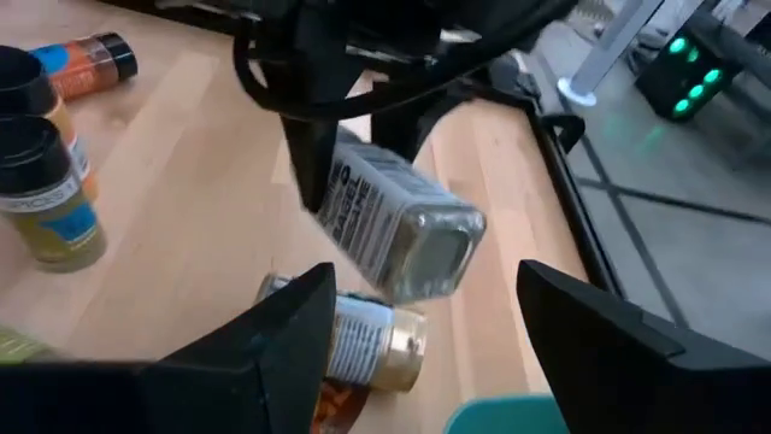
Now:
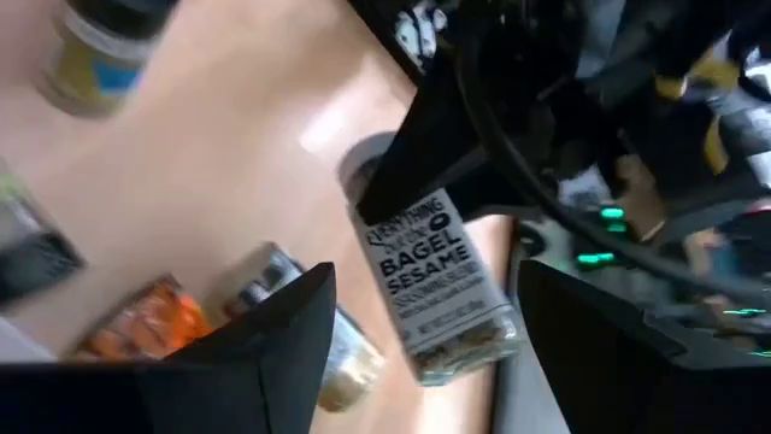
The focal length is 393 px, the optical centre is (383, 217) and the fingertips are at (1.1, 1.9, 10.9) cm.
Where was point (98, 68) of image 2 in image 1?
[51, 225]
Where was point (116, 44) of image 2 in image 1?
[48, 198]
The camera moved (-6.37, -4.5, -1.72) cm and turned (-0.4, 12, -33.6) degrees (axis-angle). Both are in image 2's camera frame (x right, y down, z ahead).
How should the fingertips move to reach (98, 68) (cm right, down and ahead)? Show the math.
Match in image 1: (51, 225)
Lens distortion: small
Corrected for the turn = (51, 225) rotated by (0.4, -12, 33.6) degrees = (-49, -32)
Shift in x = -49 − 98 = -147 px
Pixels from centre = -49 − 383 = -432 px
Depth = (focal length × move right − pixels from centre × move ahead) ÷ shift = (393 × (-6.37) − (-432) × (-1.72)) ÷ (-147) = (-2503.41 − 743.04) ÷ (-147) = -3246.45 ÷ (-147) = 22.1 cm
Right of the camera ≈ -16.3 cm
Down from the camera ≈ -8.5 cm
Offset = (right, down, depth) − fingertips = (-16.3, -8.5, 22.1) − (1.1, 1.9, 10.9) = (-17.4, -10.4, 11.2) cm
Is that point where the fingertips would close? no
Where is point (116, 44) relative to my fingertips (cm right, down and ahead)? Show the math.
Match in image 1: (48, 198)
Lens distortion: small
Corrected for the turn = (48, 198) rotated by (0.4, -12, 33.6) degrees = (-33, -61)
Shift in x = -33 − 116 = -149 px
Pixels from centre = -33 − 383 = -416 px
Depth = (focal length × move right − pixels from centre × move ahead) ÷ shift = (393 × (-6.37) − (-416) × (-1.72)) ÷ (-149) = (-2503.41 − 715.52) ÷ (-149) = -3218.93 ÷ (-149) = 21.6 cm
Right of the camera ≈ -14.9 cm
Down from the camera ≈ -9.7 cm
Offset = (right, down, depth) − fingertips = (-14.9, -9.7, 21.6) − (1.1, 1.9, 10.9) = (-16.0, -11.6, 10.7) cm
Is that point where the fingertips would close? no
